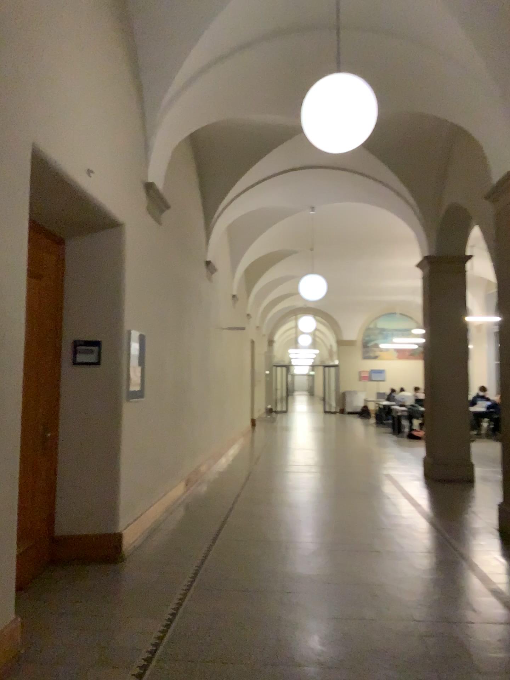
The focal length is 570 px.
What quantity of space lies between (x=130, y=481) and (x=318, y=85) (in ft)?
11.1

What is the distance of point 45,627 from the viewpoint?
3217 mm

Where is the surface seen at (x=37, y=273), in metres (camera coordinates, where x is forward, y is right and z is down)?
(4.20, -1.60, -0.43)

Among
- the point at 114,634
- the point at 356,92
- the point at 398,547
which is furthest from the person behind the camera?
the point at 398,547

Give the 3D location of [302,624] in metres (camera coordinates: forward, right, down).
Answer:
(3.25, 0.28, 1.66)

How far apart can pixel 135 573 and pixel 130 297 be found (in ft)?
7.17

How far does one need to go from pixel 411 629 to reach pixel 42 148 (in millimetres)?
3396

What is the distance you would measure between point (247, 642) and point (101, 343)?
8.27ft

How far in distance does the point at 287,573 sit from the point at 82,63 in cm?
381

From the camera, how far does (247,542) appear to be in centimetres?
475

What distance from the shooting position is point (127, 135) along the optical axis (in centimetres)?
493

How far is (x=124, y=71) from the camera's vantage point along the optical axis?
195 inches

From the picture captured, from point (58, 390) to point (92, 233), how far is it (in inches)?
50.8

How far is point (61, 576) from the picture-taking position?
13.2 ft

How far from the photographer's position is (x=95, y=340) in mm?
4590

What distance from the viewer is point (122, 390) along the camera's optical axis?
465 centimetres

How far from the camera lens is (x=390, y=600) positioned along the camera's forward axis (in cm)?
358

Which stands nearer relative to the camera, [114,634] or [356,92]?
[114,634]

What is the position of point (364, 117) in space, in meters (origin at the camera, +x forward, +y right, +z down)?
(3.73, 0.72, -1.41)

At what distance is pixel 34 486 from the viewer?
4086 mm

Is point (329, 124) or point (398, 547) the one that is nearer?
point (329, 124)

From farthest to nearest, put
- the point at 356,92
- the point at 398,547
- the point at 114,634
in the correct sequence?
1. the point at 398,547
2. the point at 356,92
3. the point at 114,634
